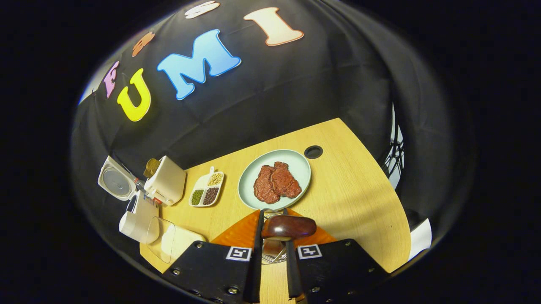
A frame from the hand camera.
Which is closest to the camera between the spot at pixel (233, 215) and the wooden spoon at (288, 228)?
Of the spot at pixel (233, 215) and the wooden spoon at (288, 228), the shallower in depth is the wooden spoon at (288, 228).

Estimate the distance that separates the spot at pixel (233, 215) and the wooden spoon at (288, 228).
Taking depth into account, the spot at pixel (233, 215) and the wooden spoon at (288, 228) are 11.7 in apart.

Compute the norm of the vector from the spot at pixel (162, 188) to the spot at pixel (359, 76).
Measured point to point, the spot at pixel (162, 188) and the spot at pixel (359, 76) are 37.6 in apart.

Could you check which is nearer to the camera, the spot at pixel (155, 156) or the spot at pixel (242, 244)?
In the depth comparison of the spot at pixel (155, 156) and the spot at pixel (242, 244), the closer one is the spot at pixel (242, 244).

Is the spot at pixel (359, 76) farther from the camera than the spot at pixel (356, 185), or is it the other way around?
Between the spot at pixel (359, 76) and the spot at pixel (356, 185), the object deeper in the scene is the spot at pixel (359, 76).

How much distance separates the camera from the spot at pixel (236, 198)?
The range from the camera to the spot at pixel (236, 198) is 14.3 in.

